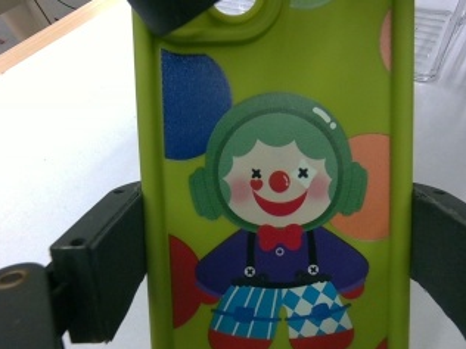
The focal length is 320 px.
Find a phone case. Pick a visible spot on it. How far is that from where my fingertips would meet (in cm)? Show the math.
Where the fingertips would meet: at (276, 195), depth ≈ 11.2 cm
Phone case: at (275, 83), depth ≈ 7.9 cm
Ahead = object depth - fingertip depth = 7.9 - 11.2 = -3.3 cm
Right of the fingertips ≈ -0.4 cm
Down from the fingertips ≈ -3.0 cm
Straight-line distance = sqrt(ahead^2 + right^2 + down^2) = sqrt((-3.3)^2 + (-0.4)^2 + (-3.0)^2) = 4.5 cm
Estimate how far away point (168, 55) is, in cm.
7.8
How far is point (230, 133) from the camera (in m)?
0.08
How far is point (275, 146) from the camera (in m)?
0.08
